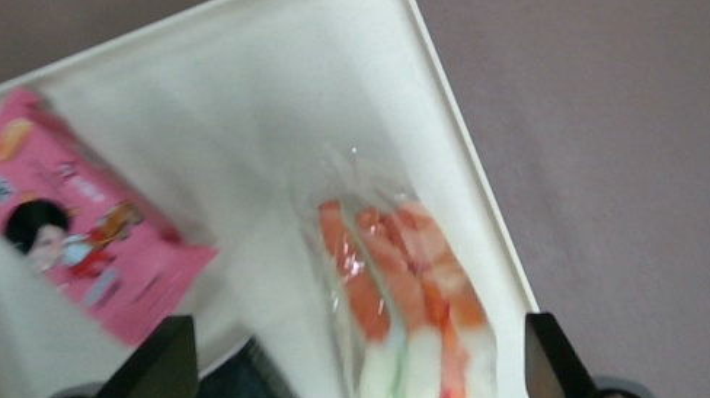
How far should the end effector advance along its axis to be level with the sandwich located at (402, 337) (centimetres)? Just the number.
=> 9.1
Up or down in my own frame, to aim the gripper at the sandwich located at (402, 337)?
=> down
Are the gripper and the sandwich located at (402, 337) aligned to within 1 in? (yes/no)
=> No
